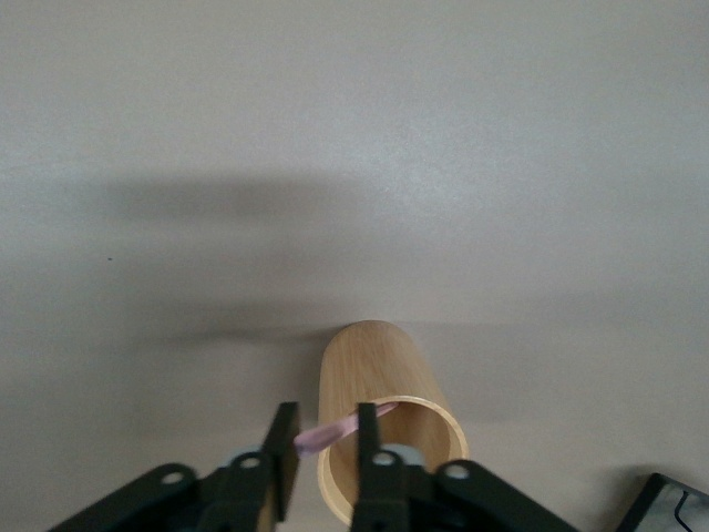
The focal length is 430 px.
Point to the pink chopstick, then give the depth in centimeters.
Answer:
(332, 431), 18.1 centimeters

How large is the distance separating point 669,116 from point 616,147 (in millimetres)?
44

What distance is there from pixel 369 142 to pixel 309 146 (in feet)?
0.140

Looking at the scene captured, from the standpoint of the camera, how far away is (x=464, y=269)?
32.8cm

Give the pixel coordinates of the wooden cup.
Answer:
(382, 398)

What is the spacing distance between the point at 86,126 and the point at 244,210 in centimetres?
11.9

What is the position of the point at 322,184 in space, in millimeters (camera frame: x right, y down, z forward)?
(-25, -60, 309)

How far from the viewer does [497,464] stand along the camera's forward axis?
14.37 inches

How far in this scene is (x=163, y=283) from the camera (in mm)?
316

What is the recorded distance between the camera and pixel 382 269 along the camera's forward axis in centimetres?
32.4

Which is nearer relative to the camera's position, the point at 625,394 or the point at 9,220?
the point at 9,220

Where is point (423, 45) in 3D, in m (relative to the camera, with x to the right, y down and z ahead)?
(0.046, -0.153, 0.294)

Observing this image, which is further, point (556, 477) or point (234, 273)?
point (556, 477)

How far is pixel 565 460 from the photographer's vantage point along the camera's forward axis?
36.8cm

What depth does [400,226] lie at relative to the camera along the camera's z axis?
1.045 feet

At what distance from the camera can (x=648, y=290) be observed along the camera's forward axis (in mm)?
341

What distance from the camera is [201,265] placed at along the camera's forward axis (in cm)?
31.5

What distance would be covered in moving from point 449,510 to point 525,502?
1.8cm

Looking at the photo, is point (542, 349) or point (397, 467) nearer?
point (397, 467)
